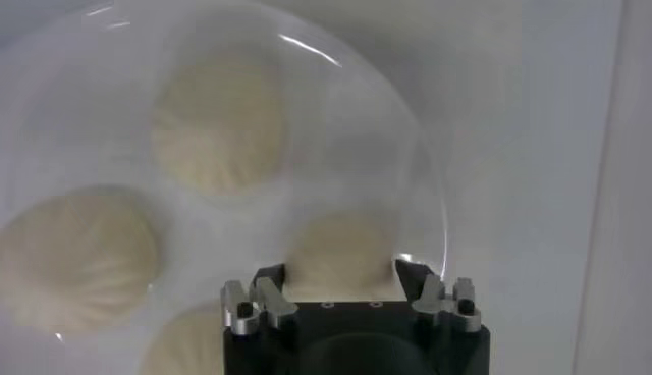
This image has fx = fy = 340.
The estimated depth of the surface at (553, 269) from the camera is 30 centimetres.
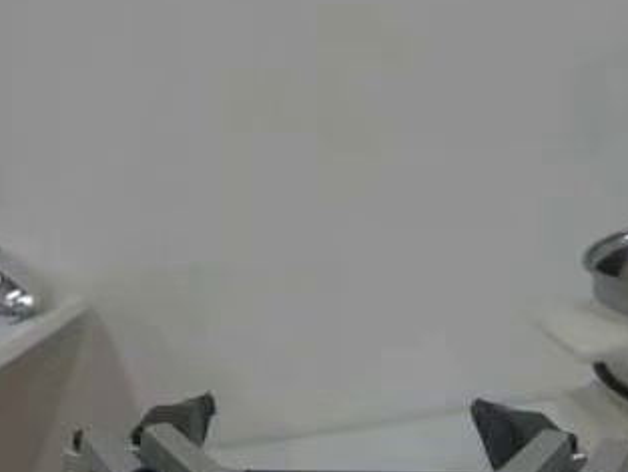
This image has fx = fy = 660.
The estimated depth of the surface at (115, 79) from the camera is 73 centimetres.
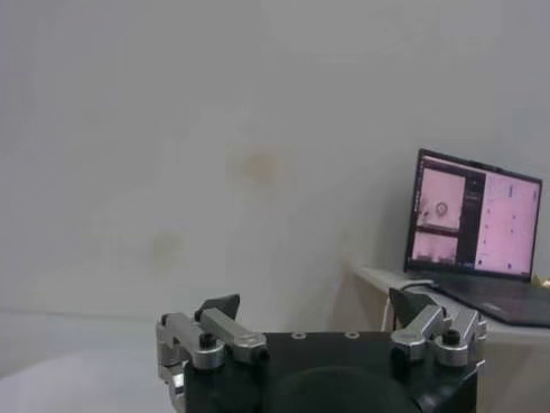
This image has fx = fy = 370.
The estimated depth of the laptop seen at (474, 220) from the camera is 77 centimetres.
